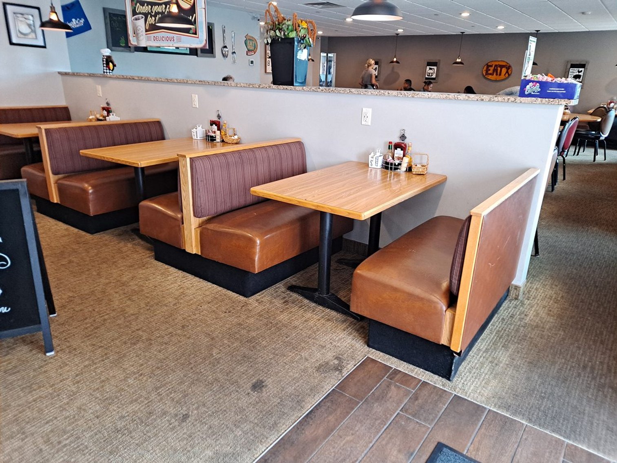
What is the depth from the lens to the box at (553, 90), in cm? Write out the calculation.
Edge pixels: (519, 88), (579, 92)
Actual span parallel to the image plane ≈ 36.5 cm
Span in pixels = sqrt((579 - 519)^2 + (92 - 88)^2) = 60 px
Focal length ≈ 450 px
Depth = focal length * actual span / span in pixels = 450 * 36.5 / 60 = 273.8 cm
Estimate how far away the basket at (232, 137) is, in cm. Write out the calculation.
Edge pixels: (221, 137), (240, 137)
Actual span parallel to the image plane ≈ 17.4 cm
Span in pixels = 240 - 221 = 19 px
Depth = focal length * actual span / span in pixels = 450 * 17.4 / 19 = 412.1 cm
